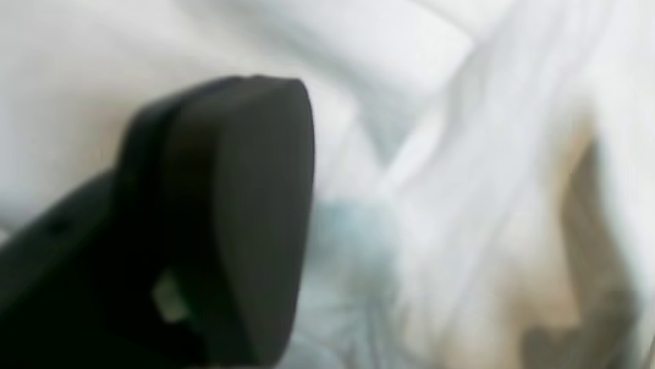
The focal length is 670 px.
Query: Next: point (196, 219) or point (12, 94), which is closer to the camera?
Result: Closer: point (196, 219)
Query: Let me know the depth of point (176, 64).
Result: Somewhere near 6.4 inches.
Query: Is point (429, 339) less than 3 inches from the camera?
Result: No.
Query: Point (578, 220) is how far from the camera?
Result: Looks like 6.2 inches.
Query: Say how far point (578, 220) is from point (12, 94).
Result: Roughly 5.2 inches.
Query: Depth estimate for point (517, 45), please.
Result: Looks like 6.0 inches.
